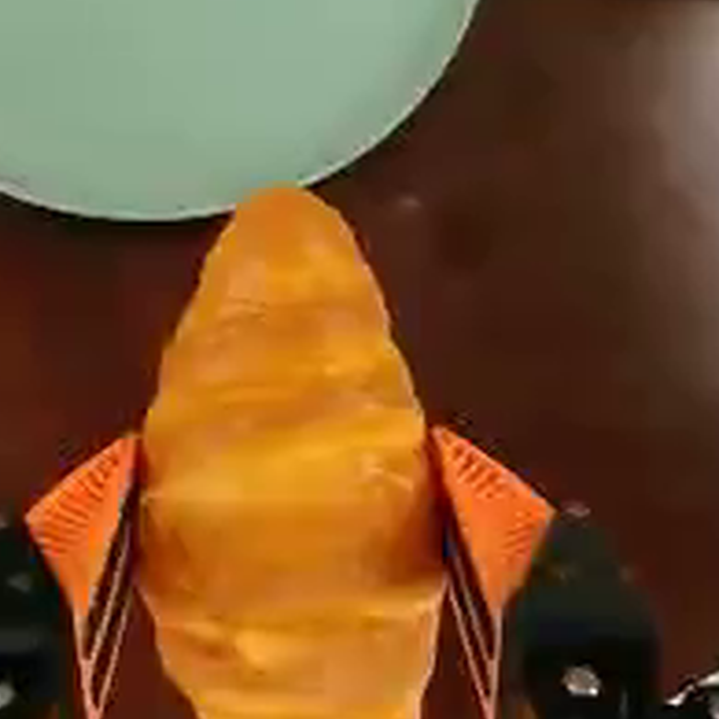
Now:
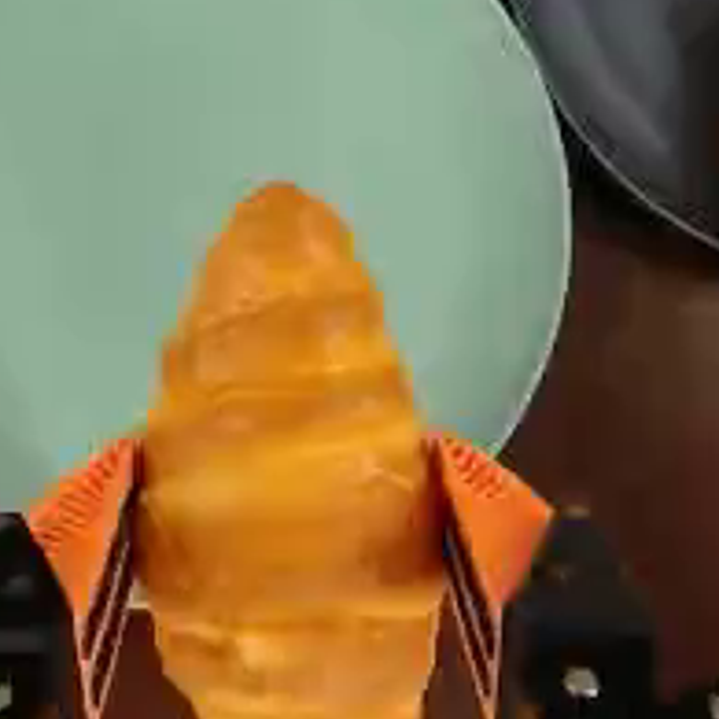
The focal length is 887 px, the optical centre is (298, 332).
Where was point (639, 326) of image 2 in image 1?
[564, 6]
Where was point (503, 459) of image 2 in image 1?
[438, 119]
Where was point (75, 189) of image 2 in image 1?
out of view
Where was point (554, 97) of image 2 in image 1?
out of view
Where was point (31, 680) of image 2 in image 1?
on the gripper
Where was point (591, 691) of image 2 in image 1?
on the gripper
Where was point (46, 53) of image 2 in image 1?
out of view
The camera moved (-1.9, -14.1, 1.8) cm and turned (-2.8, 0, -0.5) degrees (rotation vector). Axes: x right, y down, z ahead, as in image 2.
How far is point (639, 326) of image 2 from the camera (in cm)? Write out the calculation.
Same point in image 1: (564, 6)
Lens distortion: small
With the camera's turn undone = (564, 6) rotated by (2.8, 0, 0.5) degrees = (572, -42)
Disparity in y = -42 - 326 = -368 px
Pixels from centre = -42 - 332 = -374 px
Depth = (focal length · move down - pixels from centre · move ahead) / disparity = (887 · (-14.1) - (-374) · 1.8) / (-368) = (-12506.7 - (-673.2)) / (-368) = -11833.5 / (-368) = 32.2 cm
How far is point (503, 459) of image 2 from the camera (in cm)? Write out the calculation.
Same point in image 1: (438, 119)
Lens distortion: small
With the camera's turn undone = (438, 119) rotated by (2.8, 0, 0.5) degrees = (442, 74)
Disparity in y = 74 - 459 = -385 px
Pixels from centre = 74 - 332 = -258 px
Depth = (focal length · move down - pixels from centre · move ahead) / disparity = (887 · (-14.1) - (-258) · 1.8) / (-385) = (-12506.7 - (-464.4)) / (-385) = -12042.3 / (-385) = 31.3 cm
